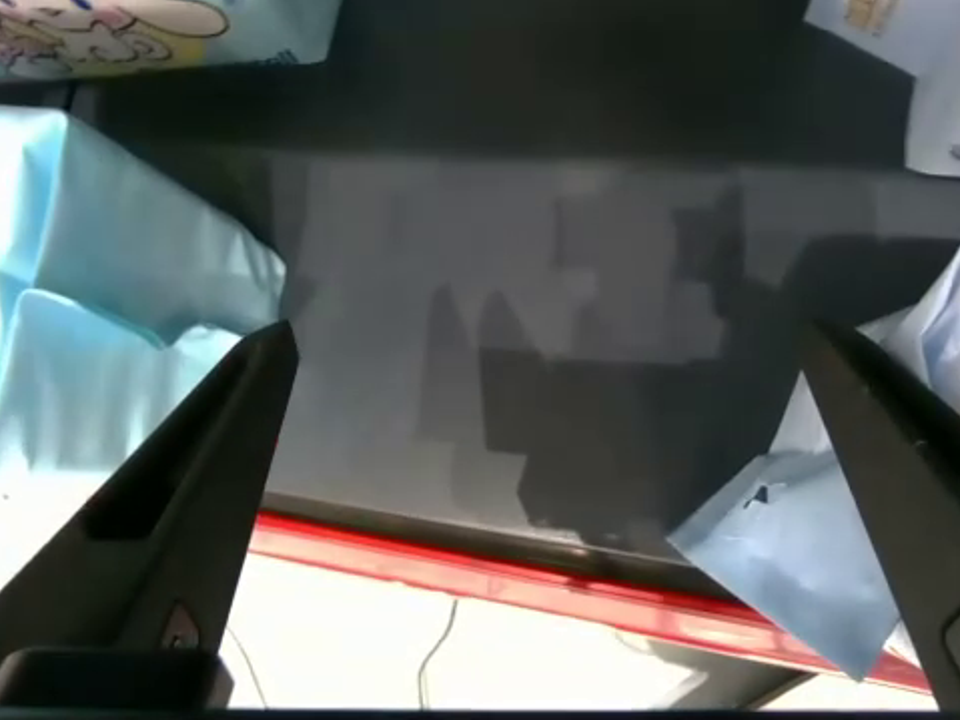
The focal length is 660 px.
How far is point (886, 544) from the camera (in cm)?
9.8
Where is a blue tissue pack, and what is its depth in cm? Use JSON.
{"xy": [55, 269], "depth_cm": 16.1}
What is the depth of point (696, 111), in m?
0.232
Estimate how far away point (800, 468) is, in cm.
13.2
